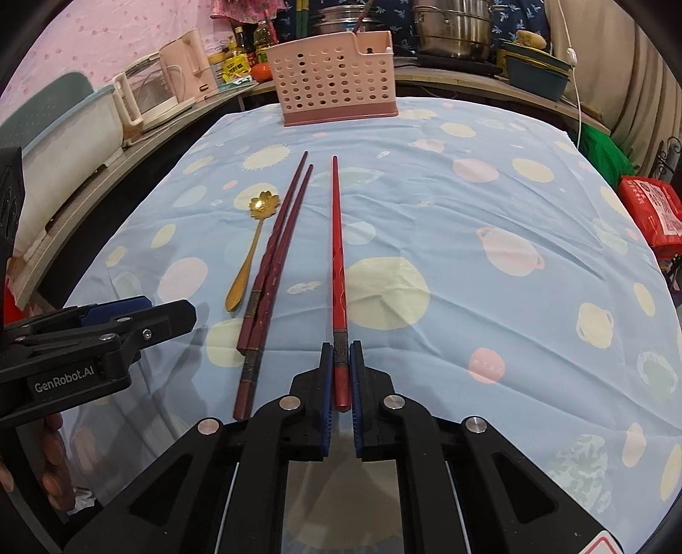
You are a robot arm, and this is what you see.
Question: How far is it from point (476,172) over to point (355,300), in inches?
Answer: 7.1 in

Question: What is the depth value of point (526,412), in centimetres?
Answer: 9.4 cm

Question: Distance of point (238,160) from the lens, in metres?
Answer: 0.306 m

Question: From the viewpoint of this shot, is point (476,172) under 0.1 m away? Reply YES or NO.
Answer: NO

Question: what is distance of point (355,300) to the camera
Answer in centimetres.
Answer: 14.8 cm

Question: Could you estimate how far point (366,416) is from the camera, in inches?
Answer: 3.0 in

